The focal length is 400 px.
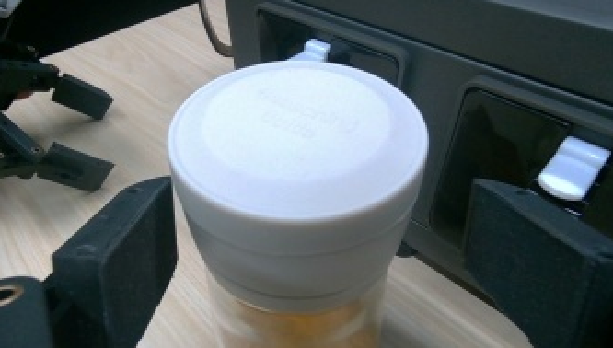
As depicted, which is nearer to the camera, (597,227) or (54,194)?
(597,227)

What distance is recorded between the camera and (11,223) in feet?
0.742

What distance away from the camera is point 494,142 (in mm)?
140

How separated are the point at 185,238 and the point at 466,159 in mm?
151

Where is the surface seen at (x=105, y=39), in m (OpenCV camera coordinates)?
(-0.212, -0.142, 0.407)

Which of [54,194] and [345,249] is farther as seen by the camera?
[54,194]

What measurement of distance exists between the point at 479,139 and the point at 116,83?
30.9 centimetres

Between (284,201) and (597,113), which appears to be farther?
(597,113)

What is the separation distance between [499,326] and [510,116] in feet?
0.357

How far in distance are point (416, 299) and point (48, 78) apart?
0.276 meters

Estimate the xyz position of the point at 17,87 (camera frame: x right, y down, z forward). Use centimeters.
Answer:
(-19.1, -5.7, 25.2)

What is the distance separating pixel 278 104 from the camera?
9.0cm

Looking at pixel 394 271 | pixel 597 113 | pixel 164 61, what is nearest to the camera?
pixel 597 113

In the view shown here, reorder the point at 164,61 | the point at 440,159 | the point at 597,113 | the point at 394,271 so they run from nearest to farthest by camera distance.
the point at 597,113, the point at 440,159, the point at 394,271, the point at 164,61

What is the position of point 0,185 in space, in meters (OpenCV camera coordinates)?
(-0.200, 0.007, 0.249)

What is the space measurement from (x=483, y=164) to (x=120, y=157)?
0.751 ft

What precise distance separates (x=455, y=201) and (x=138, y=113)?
249mm

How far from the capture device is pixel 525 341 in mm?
185

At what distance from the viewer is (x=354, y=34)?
15.6cm

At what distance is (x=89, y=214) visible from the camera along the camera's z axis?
233mm

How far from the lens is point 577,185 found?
11.1 centimetres

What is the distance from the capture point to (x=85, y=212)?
0.234 meters

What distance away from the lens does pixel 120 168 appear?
26.2cm
